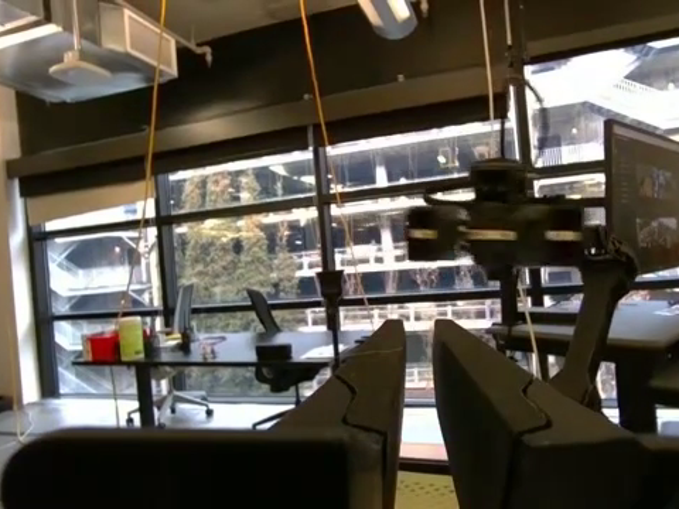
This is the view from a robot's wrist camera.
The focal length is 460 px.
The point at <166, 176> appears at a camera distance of 4.17 metres.
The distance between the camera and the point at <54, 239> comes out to 4.60 metres.
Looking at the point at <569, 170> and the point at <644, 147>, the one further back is the point at <569, 170>.
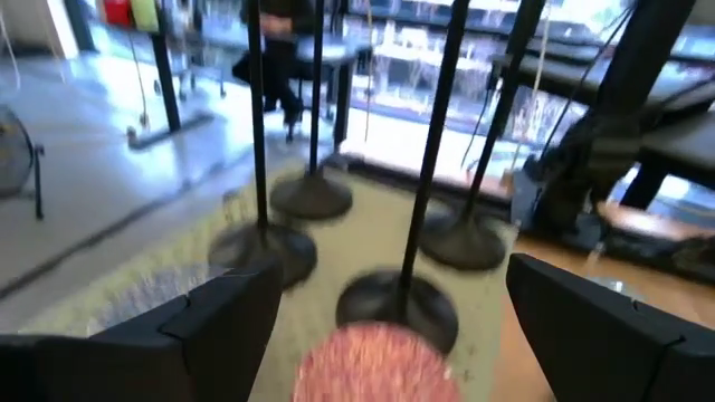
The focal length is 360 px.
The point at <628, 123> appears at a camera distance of 0.42 metres.
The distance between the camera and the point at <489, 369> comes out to 0.18 metres.
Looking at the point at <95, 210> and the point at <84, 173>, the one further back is the point at <84, 173>.
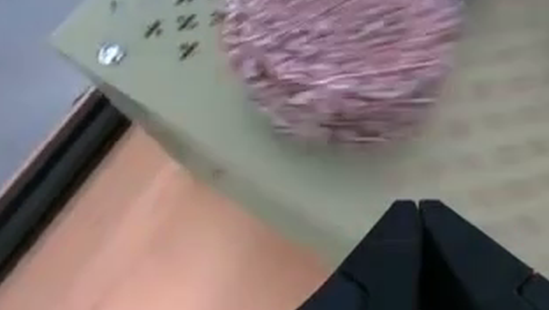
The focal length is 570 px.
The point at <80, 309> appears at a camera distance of 0.31 metres.
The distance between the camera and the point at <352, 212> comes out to 0.16 metres.
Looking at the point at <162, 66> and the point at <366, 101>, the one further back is the point at <162, 66>.
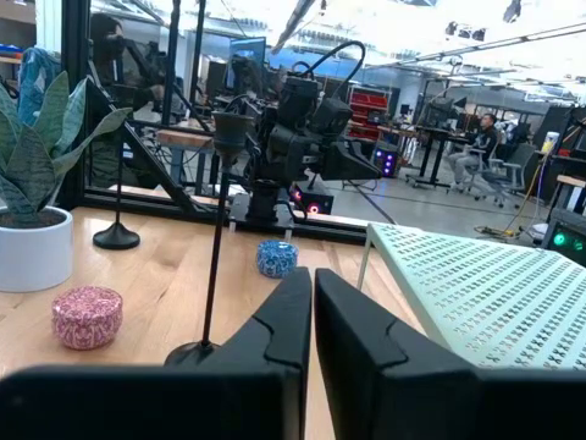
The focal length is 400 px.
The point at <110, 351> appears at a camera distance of 0.37 metres.
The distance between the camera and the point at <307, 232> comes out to 0.77 metres.
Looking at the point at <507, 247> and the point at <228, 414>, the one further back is the point at <507, 247>.
